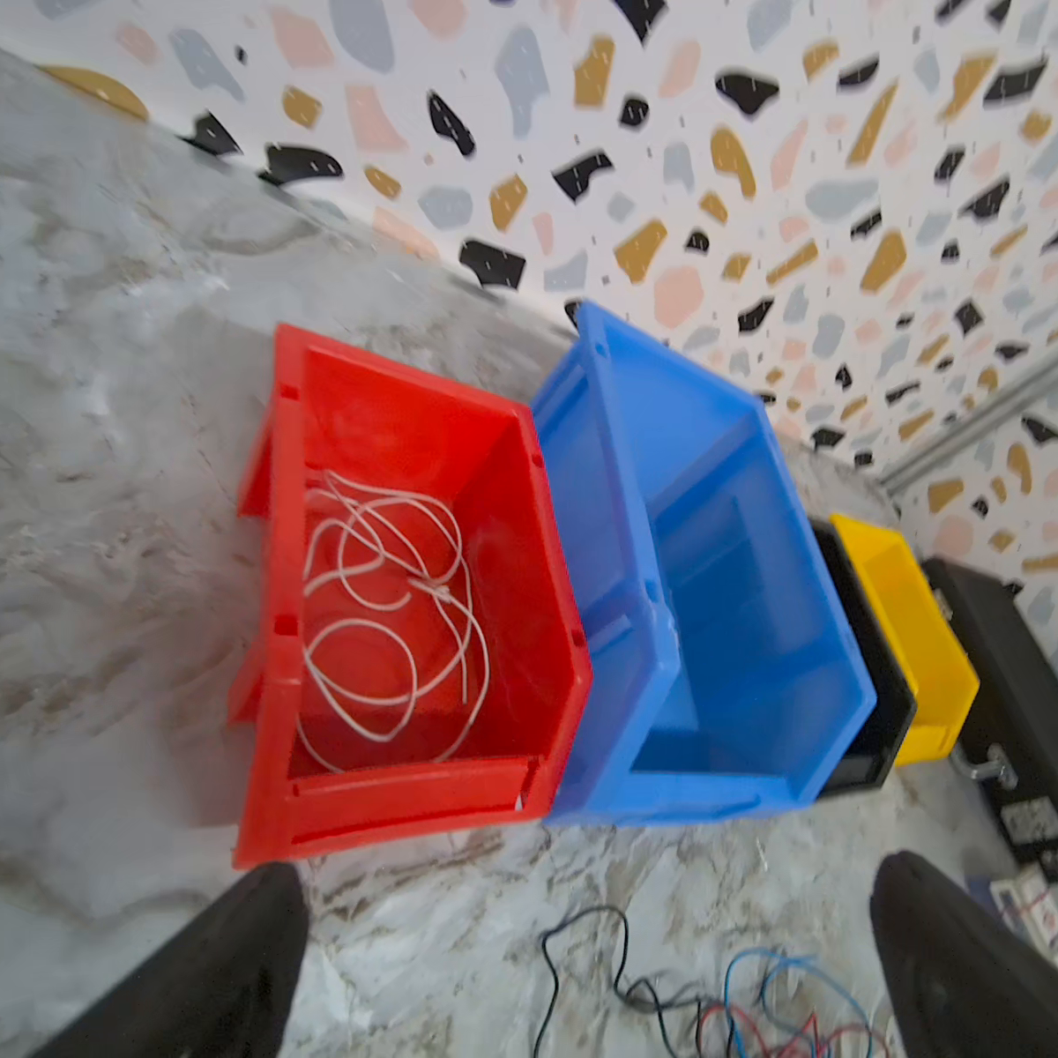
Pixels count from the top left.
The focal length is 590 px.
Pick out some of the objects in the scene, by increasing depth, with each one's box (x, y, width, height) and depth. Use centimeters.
red plastic bin: [228, 325, 364, 543], 19.3 cm
black wire: [531, 905, 189, 153], 27.6 cm
white cable: [303, 470, 188, 293], 29.0 cm
blue plastic bin: [532, 302, 343, 522], 36.9 cm
black plastic bin: [811, 519, 106, 280], 39.9 cm
yellow plastic bin: [831, 514, 148, 252], 49.2 cm

